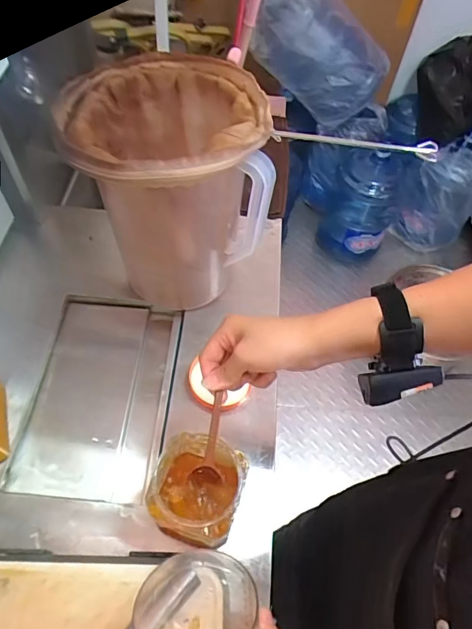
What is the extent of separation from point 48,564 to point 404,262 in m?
1.674

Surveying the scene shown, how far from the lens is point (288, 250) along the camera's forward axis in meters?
1.734

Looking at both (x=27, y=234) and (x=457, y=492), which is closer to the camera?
(x=457, y=492)

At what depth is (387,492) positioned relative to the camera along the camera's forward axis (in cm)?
44.1

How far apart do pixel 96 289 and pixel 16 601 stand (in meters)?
0.475

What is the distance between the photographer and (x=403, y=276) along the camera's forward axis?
4.593 ft

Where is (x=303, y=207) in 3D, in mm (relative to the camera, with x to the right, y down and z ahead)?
(266, -423, 1755)

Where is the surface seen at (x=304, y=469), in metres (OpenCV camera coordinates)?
(0.203, 0.457, 1.315)

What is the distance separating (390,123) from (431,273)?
0.701 metres

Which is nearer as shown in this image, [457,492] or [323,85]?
[457,492]

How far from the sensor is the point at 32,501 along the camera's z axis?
519 mm

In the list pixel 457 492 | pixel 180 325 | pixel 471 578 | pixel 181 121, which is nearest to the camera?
pixel 471 578

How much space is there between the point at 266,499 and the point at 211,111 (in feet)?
3.517

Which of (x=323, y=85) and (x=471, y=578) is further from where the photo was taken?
(x=323, y=85)

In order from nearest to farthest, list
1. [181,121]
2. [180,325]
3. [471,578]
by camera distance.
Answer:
[471,578] → [181,121] → [180,325]

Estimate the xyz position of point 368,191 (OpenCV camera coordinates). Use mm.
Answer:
(433, -403, 1462)

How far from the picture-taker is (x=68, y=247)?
0.747m

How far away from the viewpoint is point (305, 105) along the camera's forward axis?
1.517m

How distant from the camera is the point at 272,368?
394mm

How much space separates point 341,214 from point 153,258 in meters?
1.288

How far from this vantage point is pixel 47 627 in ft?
1.415

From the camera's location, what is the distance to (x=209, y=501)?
394mm

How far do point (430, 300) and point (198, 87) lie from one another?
37.7cm
